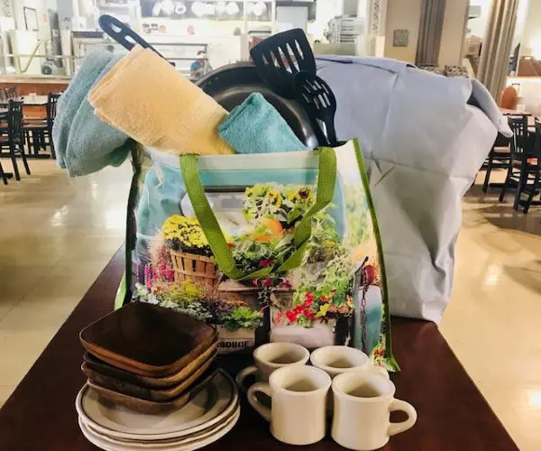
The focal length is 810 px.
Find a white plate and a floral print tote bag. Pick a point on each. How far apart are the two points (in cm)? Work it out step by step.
White plate: at (161, 423), depth ≈ 106.0 cm
Floral print tote bag: at (261, 246), depth ≈ 115.3 cm
Offset across the image ≈ 26.1 cm
Depth offset = 115.3 − 106.0 = 9.3 cm
Straight-line distance = √(offset across the image² + depth offset²) = √(26.1² + 9.3²) = 27.7 cm
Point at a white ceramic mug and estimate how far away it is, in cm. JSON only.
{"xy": [294, 403], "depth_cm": 105.5}
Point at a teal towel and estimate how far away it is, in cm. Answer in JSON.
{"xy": [84, 125], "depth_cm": 120.3}
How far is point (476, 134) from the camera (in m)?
1.272
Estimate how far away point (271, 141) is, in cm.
114.5
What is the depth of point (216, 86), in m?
1.290
